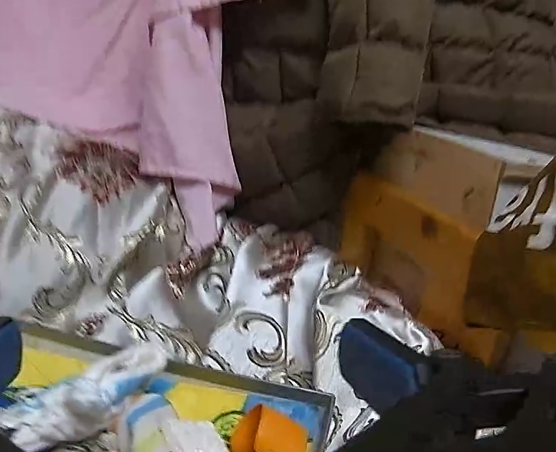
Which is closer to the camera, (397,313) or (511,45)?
(397,313)

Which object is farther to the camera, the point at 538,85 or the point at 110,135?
the point at 110,135

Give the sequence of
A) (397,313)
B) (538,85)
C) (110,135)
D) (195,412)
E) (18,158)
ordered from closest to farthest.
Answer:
(195,412)
(397,313)
(18,158)
(538,85)
(110,135)

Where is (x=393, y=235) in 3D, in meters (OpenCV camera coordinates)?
(0.132, 0.012, 0.597)

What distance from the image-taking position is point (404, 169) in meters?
0.619

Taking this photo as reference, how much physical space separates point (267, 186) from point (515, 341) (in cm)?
39.3

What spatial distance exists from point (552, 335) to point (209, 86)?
52.4cm

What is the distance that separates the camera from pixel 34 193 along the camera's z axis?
565 millimetres

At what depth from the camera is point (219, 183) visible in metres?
0.705

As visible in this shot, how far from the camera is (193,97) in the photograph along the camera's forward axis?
0.689 m

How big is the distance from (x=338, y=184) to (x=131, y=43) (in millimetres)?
473

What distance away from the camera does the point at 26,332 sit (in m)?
0.490

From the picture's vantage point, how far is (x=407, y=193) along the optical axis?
0.597m

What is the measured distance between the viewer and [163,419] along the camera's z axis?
31.9 centimetres

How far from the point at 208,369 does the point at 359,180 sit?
0.330 m

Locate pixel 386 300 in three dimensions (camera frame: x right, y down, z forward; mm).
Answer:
(106, 72, 508)

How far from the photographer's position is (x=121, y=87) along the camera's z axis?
0.887 meters

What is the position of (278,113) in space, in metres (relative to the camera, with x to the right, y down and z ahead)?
(0.003, -0.150, 0.704)

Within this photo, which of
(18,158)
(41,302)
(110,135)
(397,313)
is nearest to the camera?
(397,313)

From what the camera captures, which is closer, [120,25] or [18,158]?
[18,158]

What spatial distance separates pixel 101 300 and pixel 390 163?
14.77 inches

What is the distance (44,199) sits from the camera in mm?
569

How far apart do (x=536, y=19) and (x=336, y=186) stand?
1.365 feet
